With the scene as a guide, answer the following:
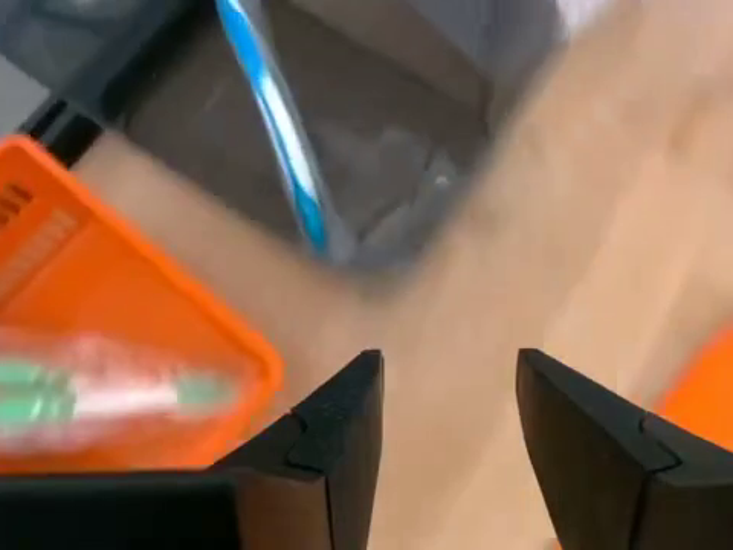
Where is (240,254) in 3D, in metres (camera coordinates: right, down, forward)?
(-0.061, -0.010, 0.248)

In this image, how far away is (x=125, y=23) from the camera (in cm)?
24.6

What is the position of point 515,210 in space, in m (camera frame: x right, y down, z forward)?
(0.076, -0.033, 0.247)

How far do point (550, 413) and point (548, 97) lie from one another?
0.225m

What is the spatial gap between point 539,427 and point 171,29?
0.899 ft

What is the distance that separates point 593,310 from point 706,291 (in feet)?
0.191

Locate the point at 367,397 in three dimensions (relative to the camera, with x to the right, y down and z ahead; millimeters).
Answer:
(0, 20, 82)

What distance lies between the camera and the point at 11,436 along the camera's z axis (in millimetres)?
188

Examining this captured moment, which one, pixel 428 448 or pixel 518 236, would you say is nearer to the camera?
pixel 428 448

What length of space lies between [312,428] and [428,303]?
171 millimetres

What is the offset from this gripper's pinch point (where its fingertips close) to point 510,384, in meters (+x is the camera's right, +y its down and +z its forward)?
(0.049, 0.031, 0.117)

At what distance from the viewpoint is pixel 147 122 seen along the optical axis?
0.885 ft

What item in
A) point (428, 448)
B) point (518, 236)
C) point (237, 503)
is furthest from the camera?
point (518, 236)

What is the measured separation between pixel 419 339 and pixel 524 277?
6.0 cm

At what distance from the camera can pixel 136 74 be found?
0.266m

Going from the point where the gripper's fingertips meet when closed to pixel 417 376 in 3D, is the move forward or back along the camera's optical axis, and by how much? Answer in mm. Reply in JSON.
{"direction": "forward", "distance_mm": 120}

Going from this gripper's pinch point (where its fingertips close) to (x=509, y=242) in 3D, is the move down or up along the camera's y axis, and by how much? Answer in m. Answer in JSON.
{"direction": "up", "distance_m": 0.037}

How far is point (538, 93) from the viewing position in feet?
0.863

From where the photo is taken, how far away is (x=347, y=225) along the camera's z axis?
9.79 inches

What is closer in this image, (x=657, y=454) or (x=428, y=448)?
(x=657, y=454)

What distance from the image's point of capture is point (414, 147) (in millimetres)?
259

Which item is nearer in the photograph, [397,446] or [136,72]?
[397,446]

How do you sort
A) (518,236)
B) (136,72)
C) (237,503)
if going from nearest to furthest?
(237,503) → (518,236) → (136,72)

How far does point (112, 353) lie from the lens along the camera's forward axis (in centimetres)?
22.8

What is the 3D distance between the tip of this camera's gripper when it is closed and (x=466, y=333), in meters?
0.128

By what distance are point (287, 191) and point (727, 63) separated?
25.3 cm

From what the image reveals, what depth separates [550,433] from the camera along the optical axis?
84 mm
